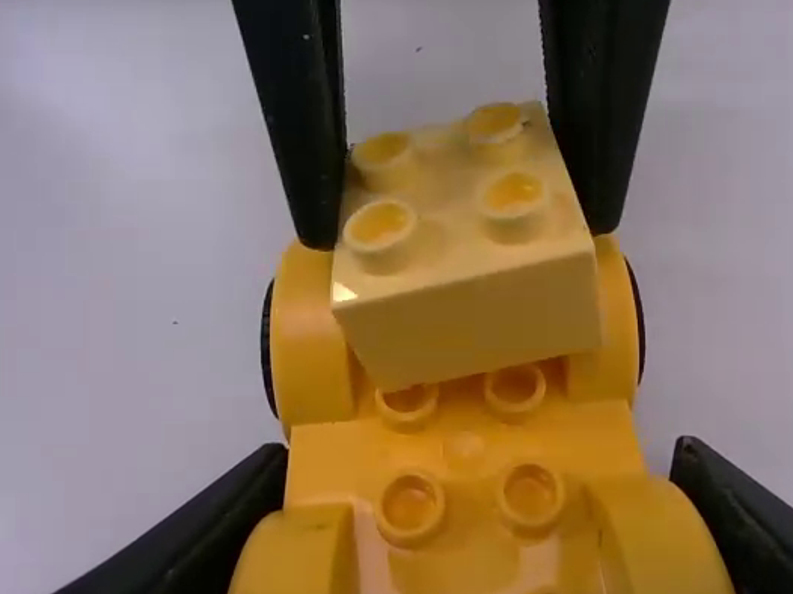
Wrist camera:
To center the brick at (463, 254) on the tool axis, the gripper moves 0 cm to the left and 4 cm up.
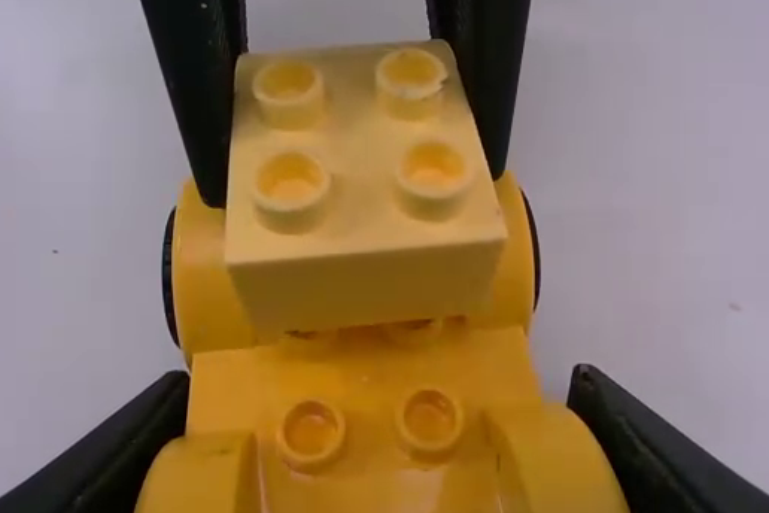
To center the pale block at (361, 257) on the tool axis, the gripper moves 0 cm to the left and 4 cm up.
